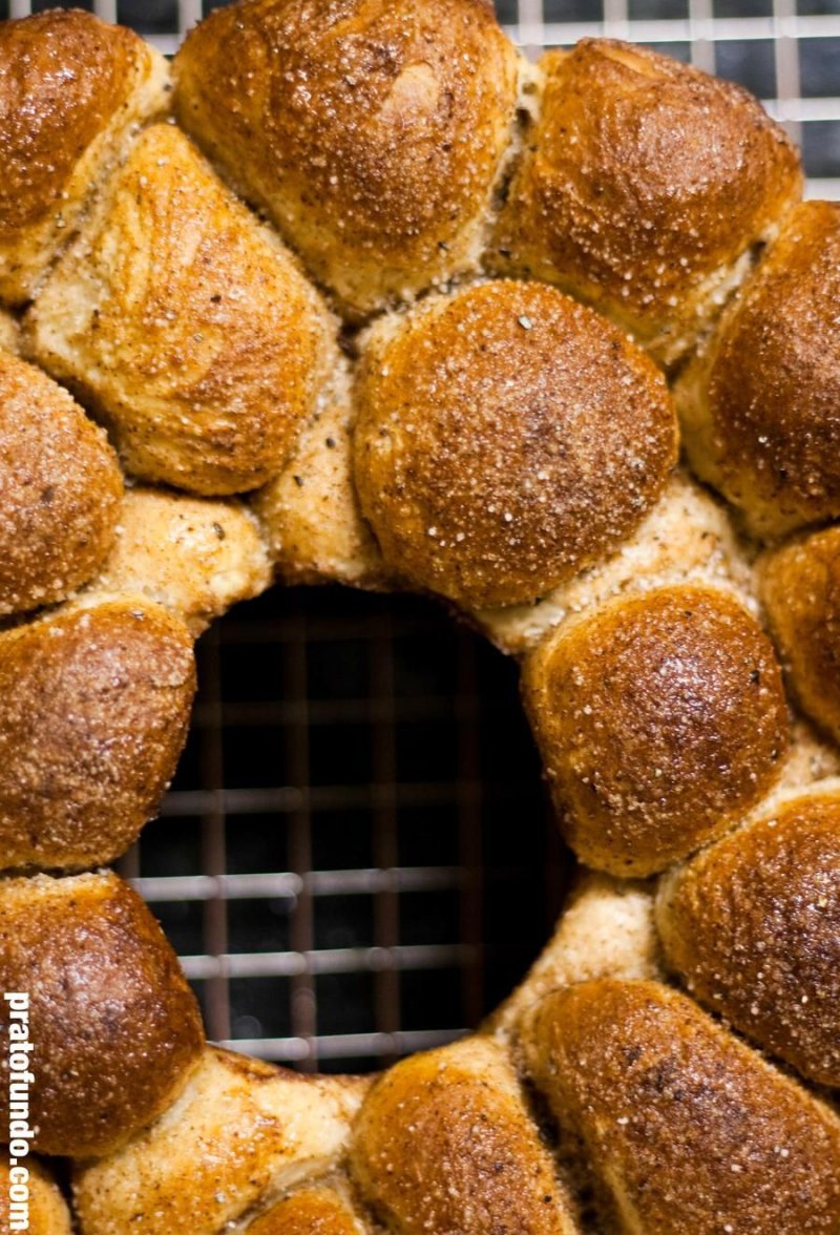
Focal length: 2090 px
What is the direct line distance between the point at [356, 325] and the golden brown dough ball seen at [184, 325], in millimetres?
The segment joining the point at [356, 325] and the golden brown dough ball seen at [184, 325] has a length of 30 mm.
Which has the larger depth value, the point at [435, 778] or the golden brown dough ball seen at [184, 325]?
Between the point at [435, 778] and the golden brown dough ball seen at [184, 325], the one lying at greater depth is the point at [435, 778].
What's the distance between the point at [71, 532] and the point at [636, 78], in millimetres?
The straight-line distance between the point at [71, 532] and the point at [636, 78] is 99 mm.
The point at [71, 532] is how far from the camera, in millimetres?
The distance from the camera to the point at [71, 532] comes out to 283 mm.
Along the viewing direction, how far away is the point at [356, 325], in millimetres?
The camera sees the point at [356, 325] at a depth of 301 mm.
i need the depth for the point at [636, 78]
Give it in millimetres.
The point at [636, 78] has a depth from the camera of 287 mm.
